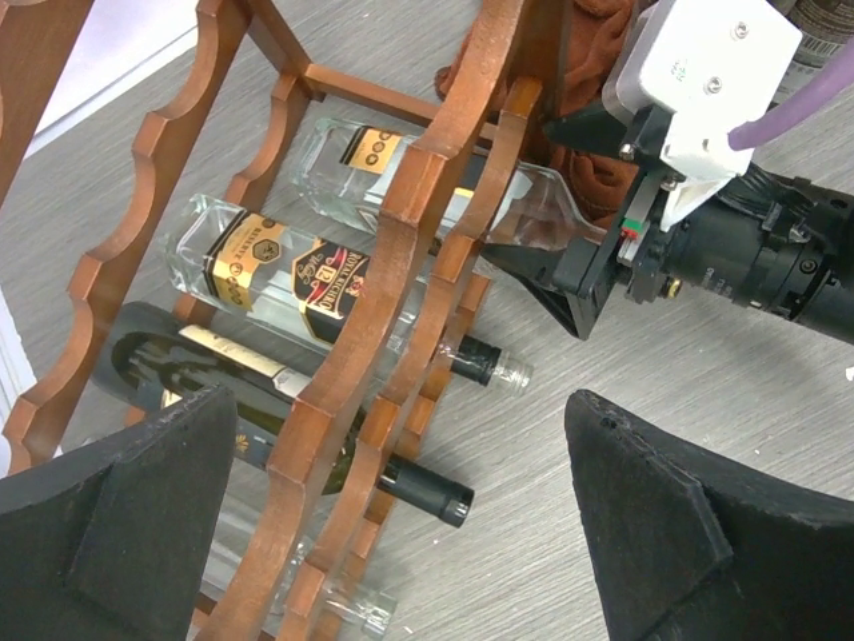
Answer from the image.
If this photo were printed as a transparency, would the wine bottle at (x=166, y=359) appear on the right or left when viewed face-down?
right
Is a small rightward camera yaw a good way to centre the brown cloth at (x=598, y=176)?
yes
